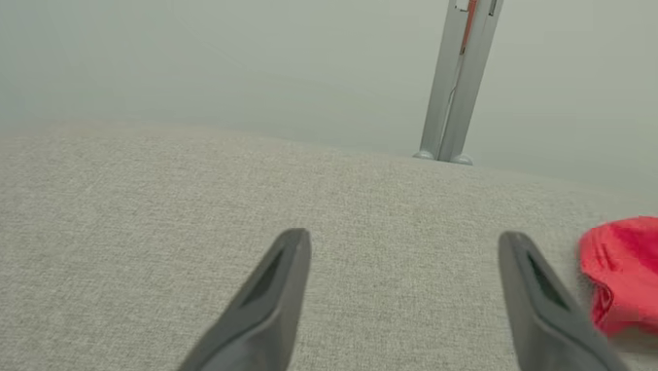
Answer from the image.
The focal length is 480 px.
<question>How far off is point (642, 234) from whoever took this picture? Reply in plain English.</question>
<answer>It's about 29.1 cm away.</answer>
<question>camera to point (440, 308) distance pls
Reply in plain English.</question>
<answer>Point (440, 308) sits about 26.0 cm away.</answer>
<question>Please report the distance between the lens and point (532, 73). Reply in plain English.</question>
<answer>Somewhere near 71.5 cm.</answer>
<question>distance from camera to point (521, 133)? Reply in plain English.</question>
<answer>The depth is 76.1 cm.</answer>
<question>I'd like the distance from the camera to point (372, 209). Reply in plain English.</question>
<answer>I'd estimate 34.5 cm.</answer>
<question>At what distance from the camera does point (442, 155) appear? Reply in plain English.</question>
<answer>Estimated at 78.6 cm.</answer>
